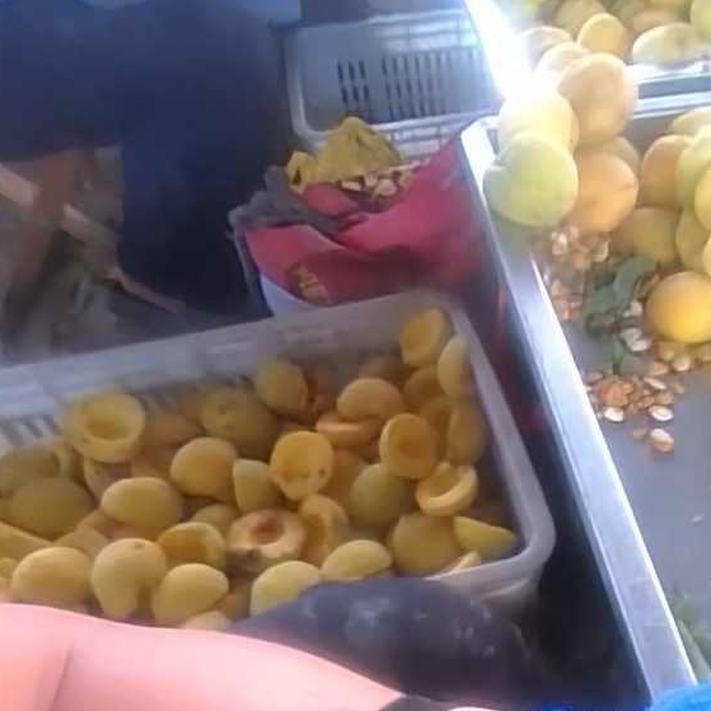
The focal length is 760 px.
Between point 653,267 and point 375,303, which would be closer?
point 653,267

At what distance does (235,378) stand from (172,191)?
325 mm

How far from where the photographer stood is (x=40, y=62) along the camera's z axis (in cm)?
98.7

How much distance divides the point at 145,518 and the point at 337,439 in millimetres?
181

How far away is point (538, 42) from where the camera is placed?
30.15 inches

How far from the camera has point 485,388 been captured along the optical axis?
0.702 metres

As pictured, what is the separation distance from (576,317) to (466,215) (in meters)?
0.304

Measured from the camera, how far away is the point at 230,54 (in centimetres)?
96.4

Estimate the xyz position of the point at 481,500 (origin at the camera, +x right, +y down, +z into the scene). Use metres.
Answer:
(0.117, 0.135, 0.698)

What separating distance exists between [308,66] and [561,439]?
113.6 centimetres

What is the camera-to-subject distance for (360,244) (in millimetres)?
866

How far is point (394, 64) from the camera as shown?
1354mm

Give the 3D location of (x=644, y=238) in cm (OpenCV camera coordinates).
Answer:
(22.6, -9.2, 59.1)

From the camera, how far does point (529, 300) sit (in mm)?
487

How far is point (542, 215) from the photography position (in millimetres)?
550

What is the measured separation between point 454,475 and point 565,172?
0.879ft

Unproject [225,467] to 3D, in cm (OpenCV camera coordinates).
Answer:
(-11.2, 10.5, 72.1)

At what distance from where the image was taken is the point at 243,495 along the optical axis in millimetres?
716

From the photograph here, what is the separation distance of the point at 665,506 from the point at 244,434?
460 millimetres
